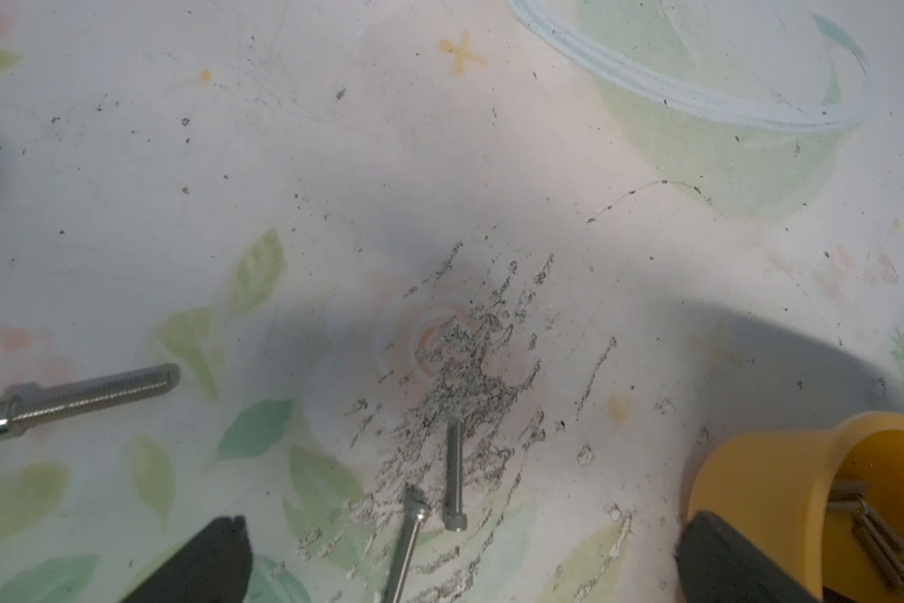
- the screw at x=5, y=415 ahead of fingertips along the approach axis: 1.7 inches
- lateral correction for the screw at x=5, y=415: left: 5.6 inches
